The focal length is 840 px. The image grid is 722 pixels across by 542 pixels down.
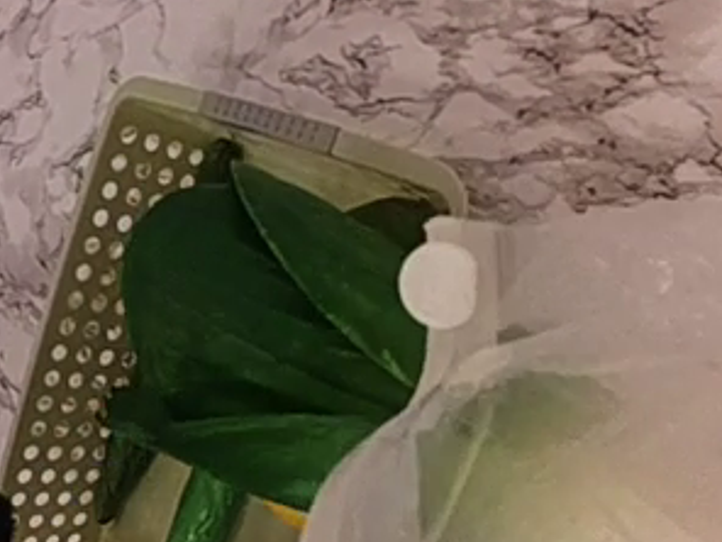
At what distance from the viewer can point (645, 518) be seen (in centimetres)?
26.4

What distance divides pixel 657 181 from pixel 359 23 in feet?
0.588

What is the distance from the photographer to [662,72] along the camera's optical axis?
334 mm

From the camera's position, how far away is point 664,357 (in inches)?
11.01

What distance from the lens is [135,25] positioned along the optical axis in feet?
1.736

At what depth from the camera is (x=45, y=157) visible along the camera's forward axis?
568 millimetres

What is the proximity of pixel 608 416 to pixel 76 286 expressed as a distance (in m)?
0.272

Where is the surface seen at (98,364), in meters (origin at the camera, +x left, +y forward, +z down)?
(0.142, 0.440, 0.051)

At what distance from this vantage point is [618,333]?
286mm

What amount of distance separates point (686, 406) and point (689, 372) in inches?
0.47

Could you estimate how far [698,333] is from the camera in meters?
0.280

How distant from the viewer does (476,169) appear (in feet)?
1.242

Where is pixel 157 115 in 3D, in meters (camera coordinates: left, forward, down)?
(0.104, 0.419, -0.080)

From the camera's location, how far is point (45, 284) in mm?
547

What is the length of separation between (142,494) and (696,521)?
319 millimetres

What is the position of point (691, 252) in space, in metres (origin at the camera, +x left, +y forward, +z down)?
(-0.122, 0.295, -0.007)
